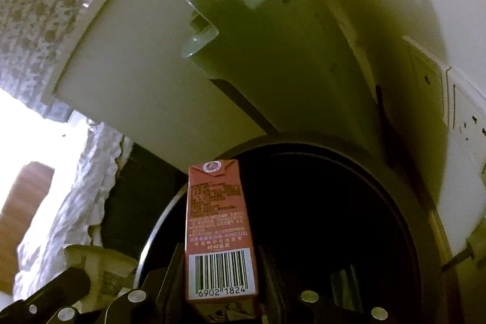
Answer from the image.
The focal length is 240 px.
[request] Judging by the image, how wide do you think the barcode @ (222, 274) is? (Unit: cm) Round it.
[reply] 3 cm
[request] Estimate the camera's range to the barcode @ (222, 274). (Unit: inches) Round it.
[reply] 4 in
